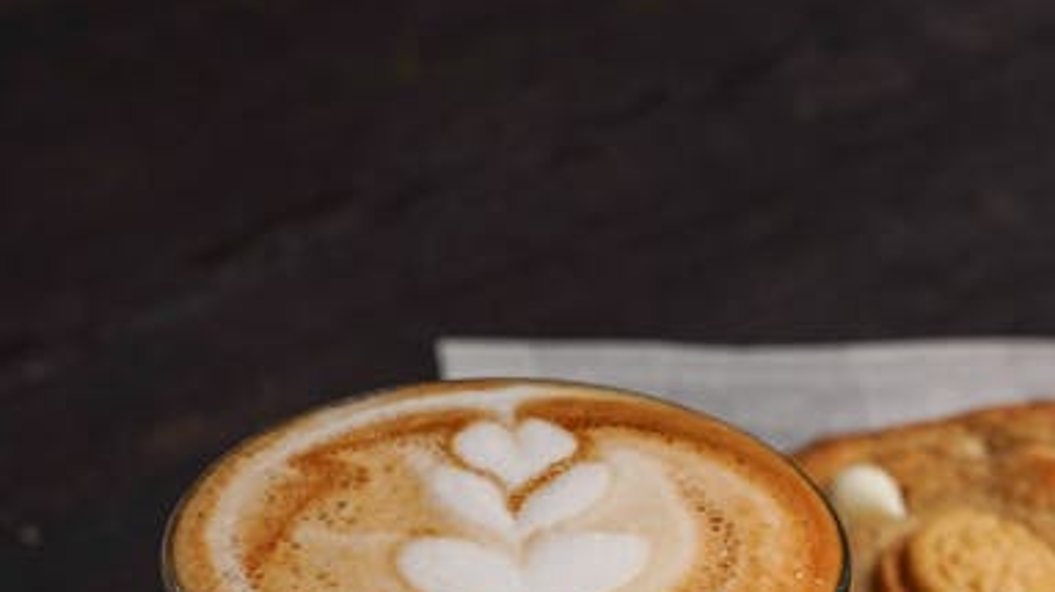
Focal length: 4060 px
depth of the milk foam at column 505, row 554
Roughly 47.1 centimeters.
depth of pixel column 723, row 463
49.1 centimeters from the camera.
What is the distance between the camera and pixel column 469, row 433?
It's 49.5 centimeters away.
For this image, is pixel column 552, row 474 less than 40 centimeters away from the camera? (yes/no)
no
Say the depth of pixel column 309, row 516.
Pixel column 309, row 516 sits about 47.7 centimeters away.
